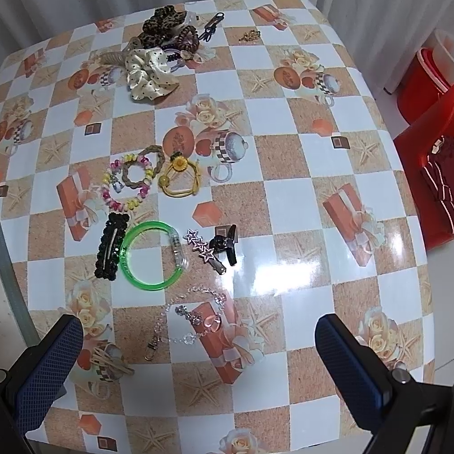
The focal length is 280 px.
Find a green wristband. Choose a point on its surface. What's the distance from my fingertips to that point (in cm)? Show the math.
Where the fingertips would meet: pixel (200, 314), depth ≈ 12.9 cm
Green wristband: pixel (151, 225), depth ≈ 32.0 cm
Ahead = object depth - fingertip depth = 32.0 - 12.9 = 19.1 cm
Right of the fingertips ≈ -5.5 cm
Down from the fingertips ≈ -5.2 cm
Distance = sqrt(ahead^2 + right^2 + down^2) = sqrt(19.1^2 + (-5.5)^2 + (-5.2)^2) = 20.5 cm
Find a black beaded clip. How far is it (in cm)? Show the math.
Location: (109, 249)
Edges: (103, 278), (118, 212)
Apparent span = sqrt((118 - 103)^2 + (278 - 212)^2) = 68 px
Real span ≈ 8.1 cm
Distance = focal length * real span / apparent span = 280 * 8.1 / 68 = 33.4 cm
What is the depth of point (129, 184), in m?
0.332
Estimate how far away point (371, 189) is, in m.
0.305
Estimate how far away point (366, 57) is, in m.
0.741
